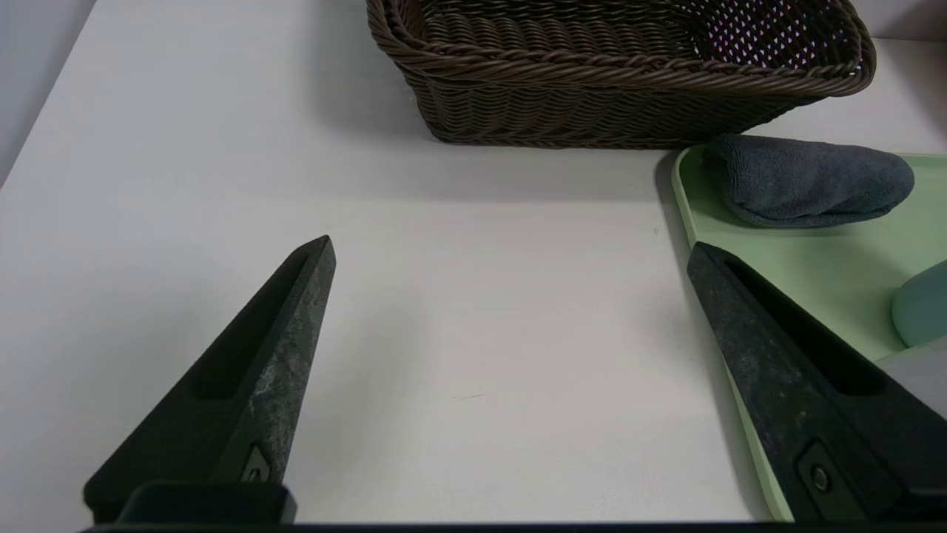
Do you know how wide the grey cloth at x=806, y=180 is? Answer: I'd estimate 5.8 centimeters.
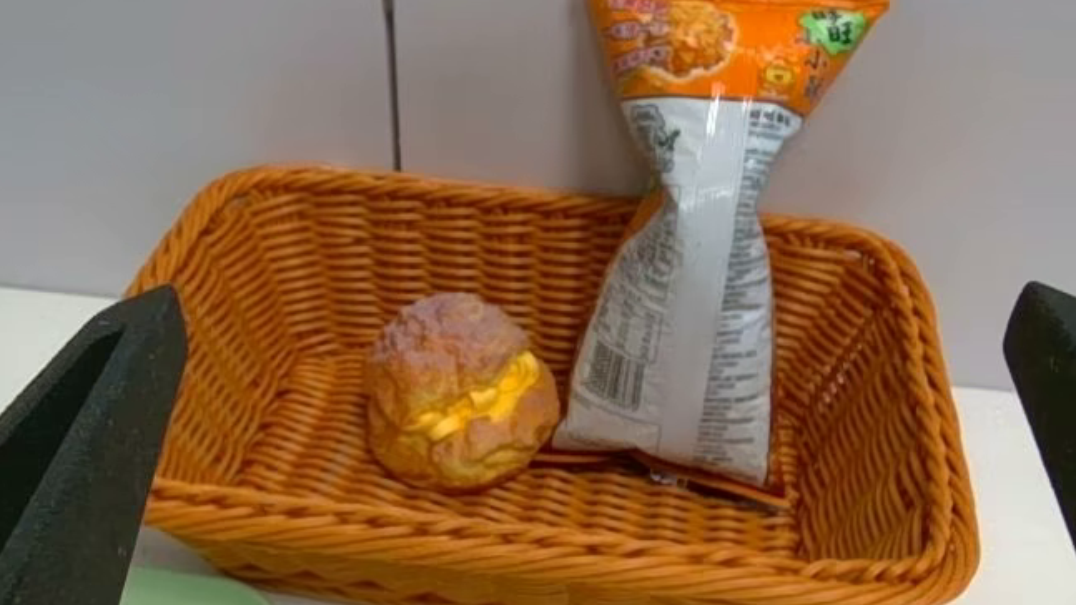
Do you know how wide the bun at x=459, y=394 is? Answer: I'd estimate 7.5 centimeters.
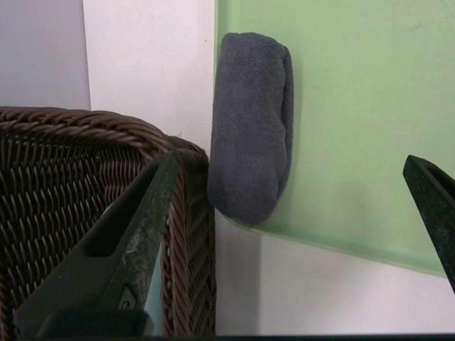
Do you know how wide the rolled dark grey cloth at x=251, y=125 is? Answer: I'd estimate 5.8 centimeters.
